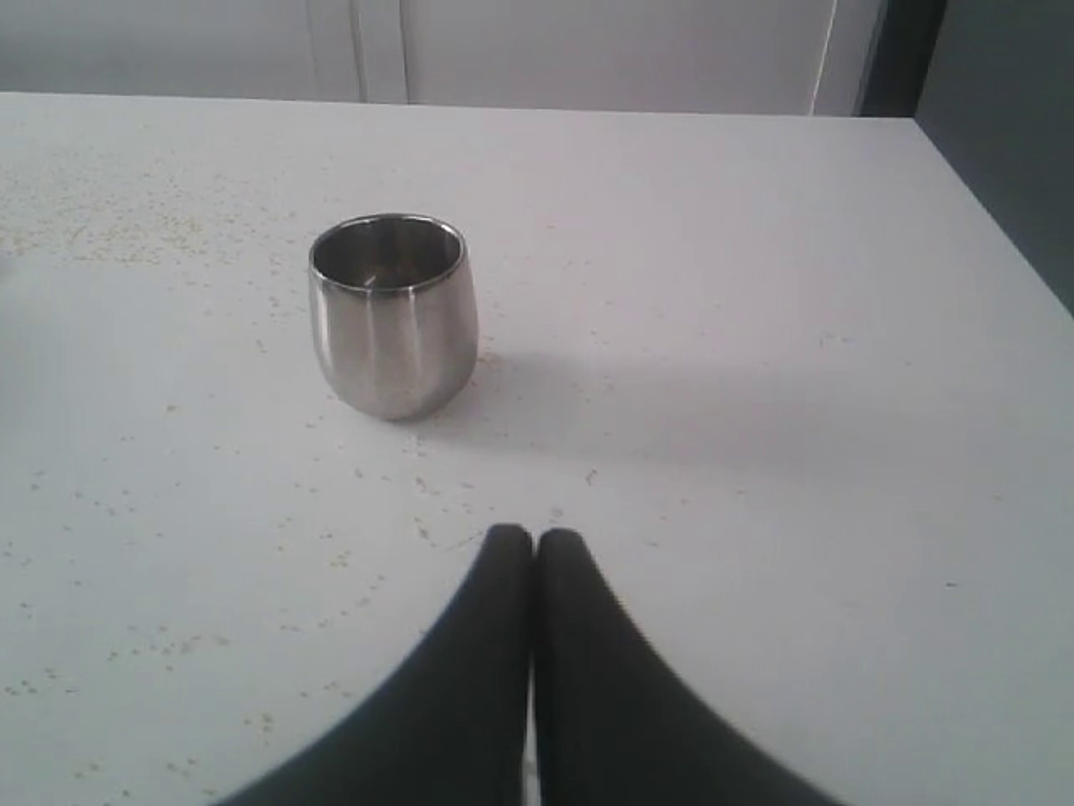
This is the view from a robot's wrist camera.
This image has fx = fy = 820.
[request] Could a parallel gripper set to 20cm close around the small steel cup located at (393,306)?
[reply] Yes
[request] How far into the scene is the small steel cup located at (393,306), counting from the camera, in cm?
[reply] 34.9
